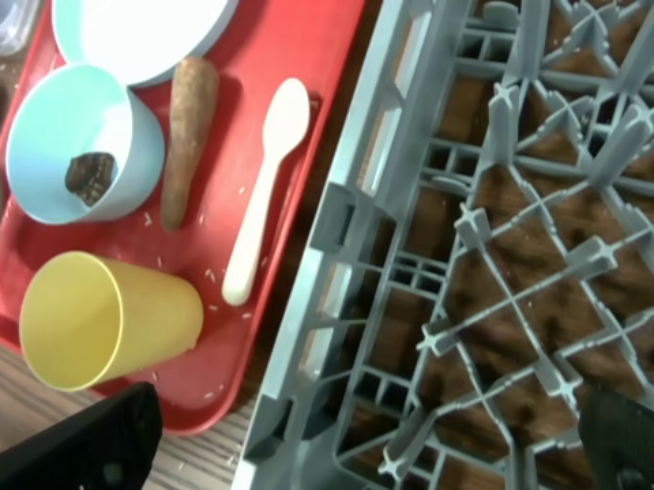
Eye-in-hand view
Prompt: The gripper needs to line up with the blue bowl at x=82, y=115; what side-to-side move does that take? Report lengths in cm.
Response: 22.8 cm to the left

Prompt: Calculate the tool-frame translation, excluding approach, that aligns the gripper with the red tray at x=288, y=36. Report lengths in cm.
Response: 6.2 cm to the left / 7.6 cm up

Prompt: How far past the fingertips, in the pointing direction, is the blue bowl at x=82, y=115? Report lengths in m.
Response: around 0.282 m

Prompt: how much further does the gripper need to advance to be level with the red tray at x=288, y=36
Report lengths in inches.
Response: around 11.2 in

